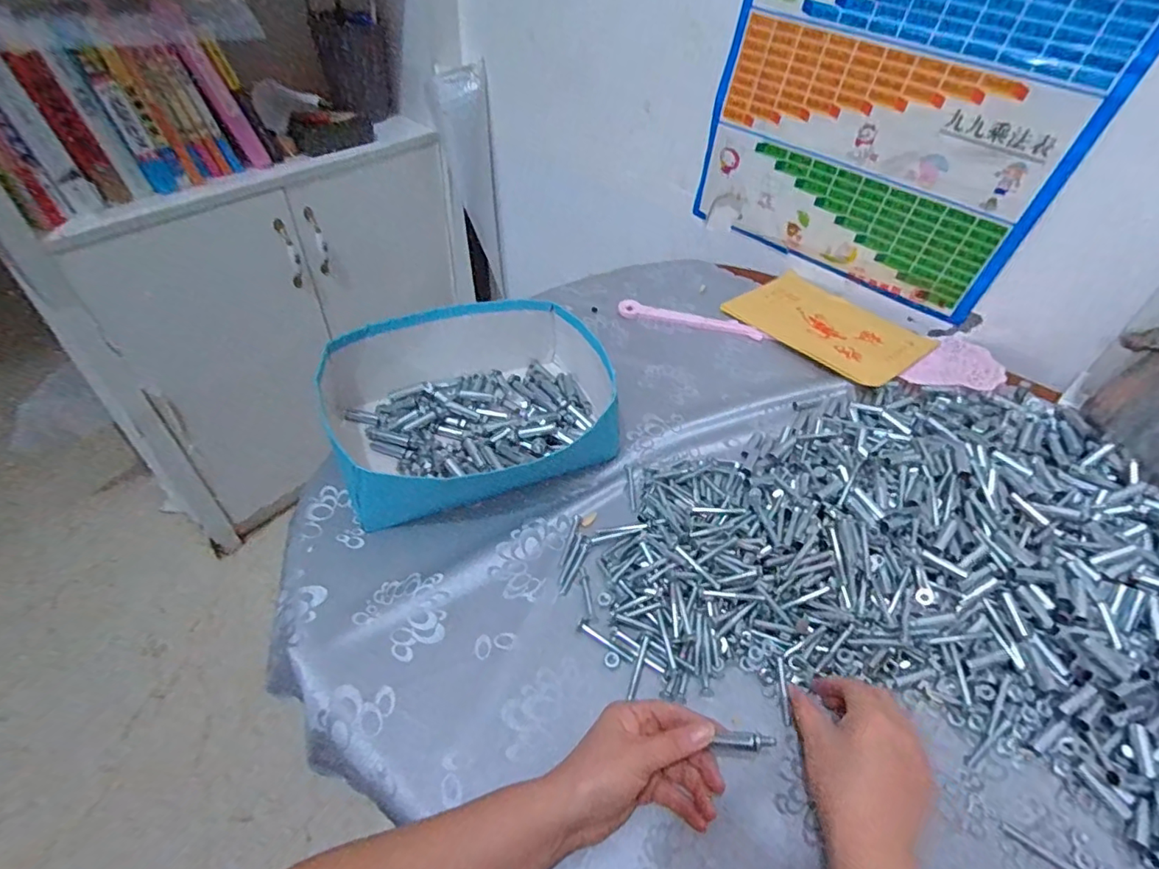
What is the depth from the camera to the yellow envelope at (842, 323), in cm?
82.8
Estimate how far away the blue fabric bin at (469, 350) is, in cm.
61.7
